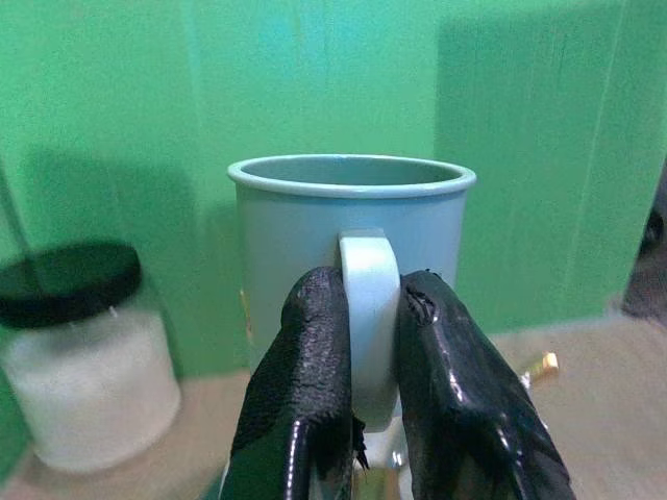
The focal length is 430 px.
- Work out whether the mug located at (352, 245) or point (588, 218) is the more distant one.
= point (588, 218)
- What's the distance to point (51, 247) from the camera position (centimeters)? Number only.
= 34.0
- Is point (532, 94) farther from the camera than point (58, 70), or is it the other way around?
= point (532, 94)
